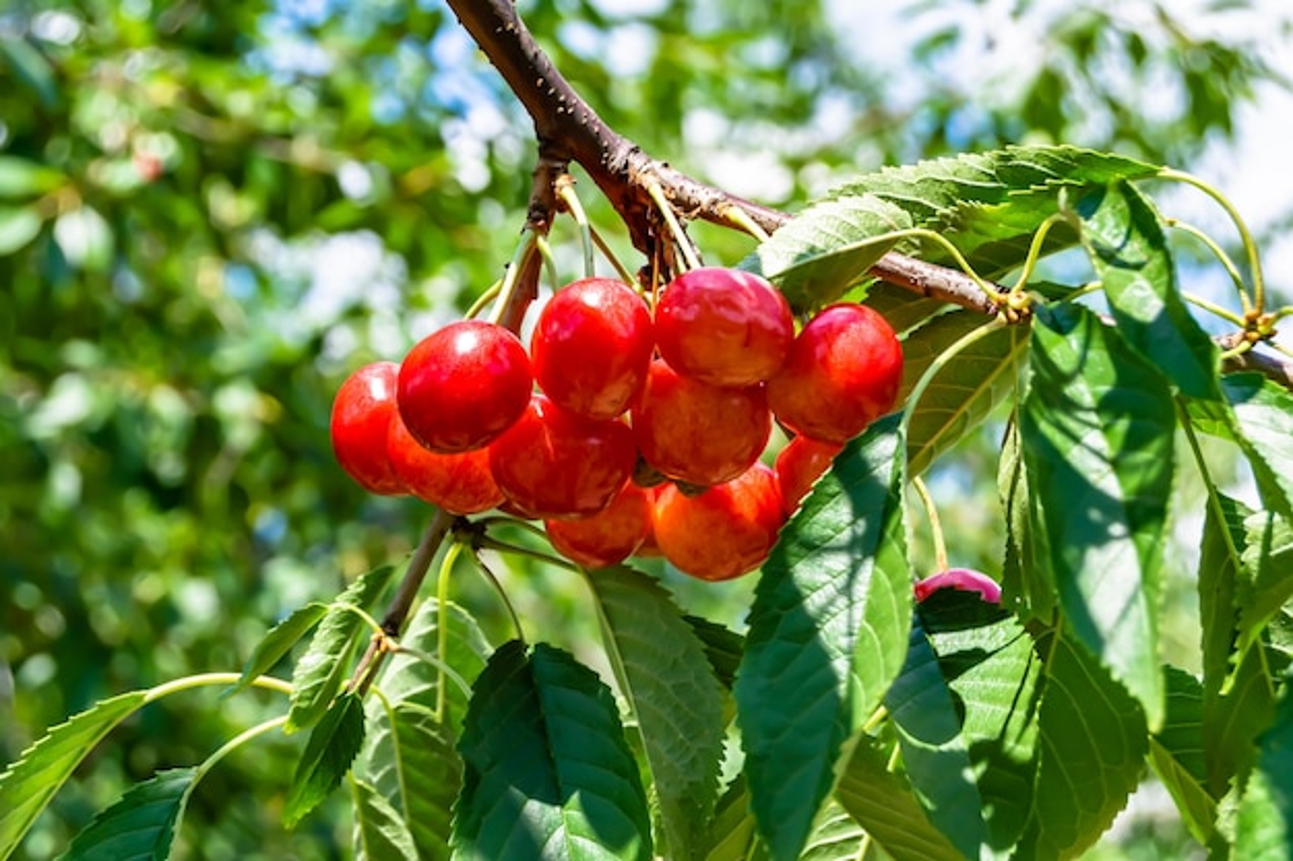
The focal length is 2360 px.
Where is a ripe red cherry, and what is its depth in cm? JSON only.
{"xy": [560, 461], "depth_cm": 36.7}
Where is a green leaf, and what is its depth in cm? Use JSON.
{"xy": [1099, 488], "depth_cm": 30.5}
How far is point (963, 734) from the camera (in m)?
0.338
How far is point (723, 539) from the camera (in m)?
0.389
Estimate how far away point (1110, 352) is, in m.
0.322
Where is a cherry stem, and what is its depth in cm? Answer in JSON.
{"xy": [932, 523], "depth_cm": 40.7}
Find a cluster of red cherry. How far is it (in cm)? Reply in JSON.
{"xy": [626, 416], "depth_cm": 38.9}
